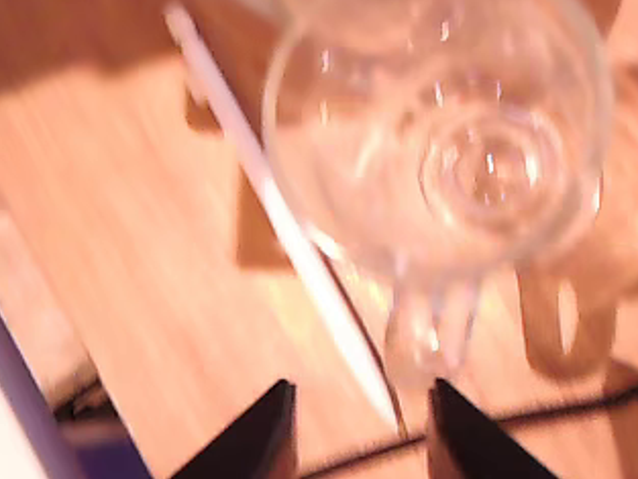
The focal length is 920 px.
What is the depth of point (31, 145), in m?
0.315
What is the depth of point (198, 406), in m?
0.290
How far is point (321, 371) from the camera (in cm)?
28.0
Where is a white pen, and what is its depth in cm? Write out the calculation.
Position in the image: (208, 86)
Endpoints: (165, 8), (398, 428)
Size in pixels = sqrt((398 - 165)^2 + (428 - 8)^2) = 480 px
Real size: about 15.2 cm
Depth = focal length * real size / size in pixels = 920 * 15.2 / 480 = 29.1 cm
